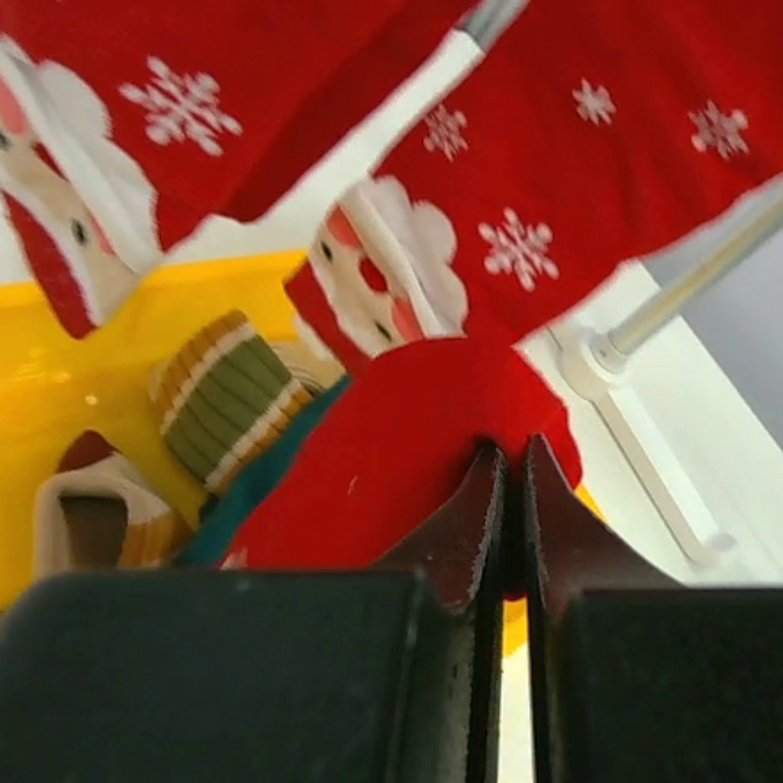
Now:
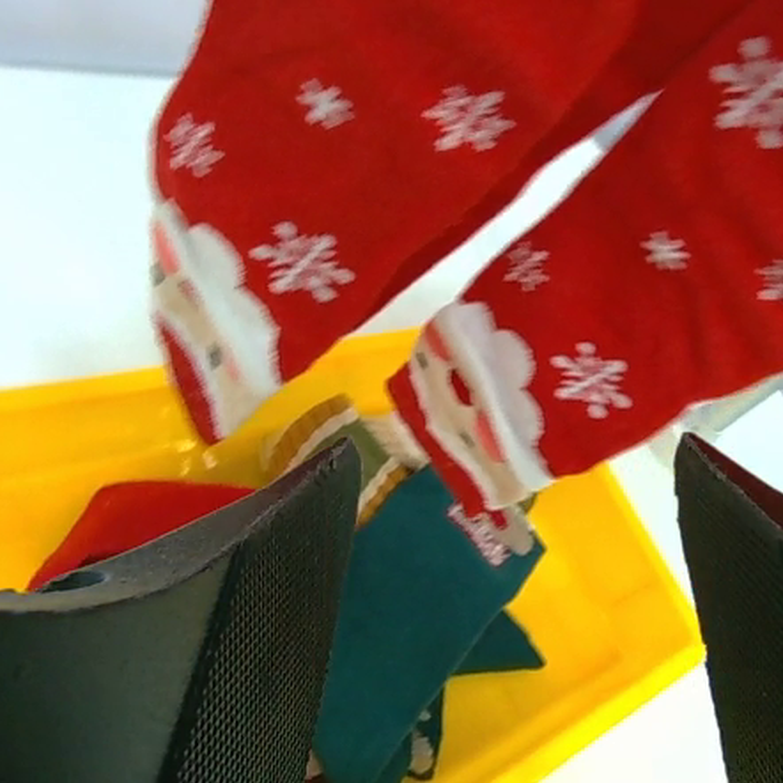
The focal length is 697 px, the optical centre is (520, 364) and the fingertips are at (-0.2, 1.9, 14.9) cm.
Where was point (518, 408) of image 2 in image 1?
[441, 286]
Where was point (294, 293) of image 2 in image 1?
[173, 144]
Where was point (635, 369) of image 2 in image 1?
[563, 234]
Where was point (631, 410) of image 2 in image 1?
[560, 278]
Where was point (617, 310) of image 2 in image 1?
[543, 173]
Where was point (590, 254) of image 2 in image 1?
[512, 114]
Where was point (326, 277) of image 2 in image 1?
[209, 126]
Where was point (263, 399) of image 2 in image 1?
[142, 276]
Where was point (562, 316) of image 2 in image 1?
[484, 183]
